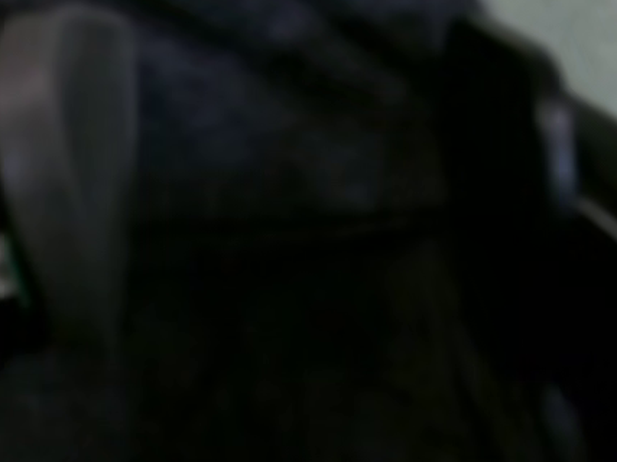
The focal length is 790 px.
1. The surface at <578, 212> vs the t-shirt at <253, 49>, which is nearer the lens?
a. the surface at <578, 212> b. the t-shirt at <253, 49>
a.
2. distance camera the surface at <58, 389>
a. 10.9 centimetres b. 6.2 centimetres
a.
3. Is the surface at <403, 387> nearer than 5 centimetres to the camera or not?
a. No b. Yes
a.
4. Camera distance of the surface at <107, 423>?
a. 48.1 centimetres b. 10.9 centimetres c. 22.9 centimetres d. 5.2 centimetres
b.
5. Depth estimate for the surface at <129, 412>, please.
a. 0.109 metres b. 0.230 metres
a.
